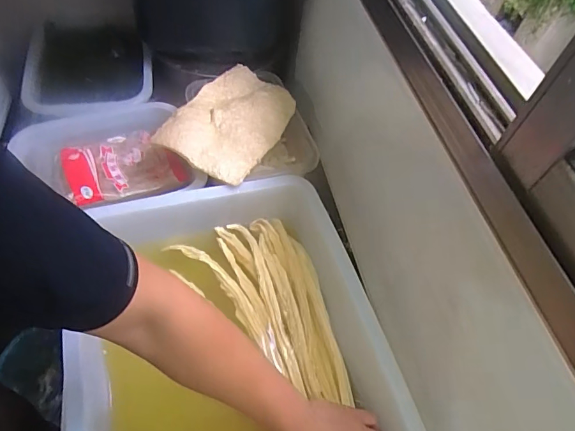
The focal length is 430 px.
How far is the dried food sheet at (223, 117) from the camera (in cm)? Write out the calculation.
Edge pixels: (268, 82), (191, 166)
Actual size ≈ 19.2 cm
Size in the image = √((268 - 191)² + (166 - 82)²) = 114 px
Depth = focal length · actual size / size in the image = 430 · 19.2 / 114 = 72.4 cm
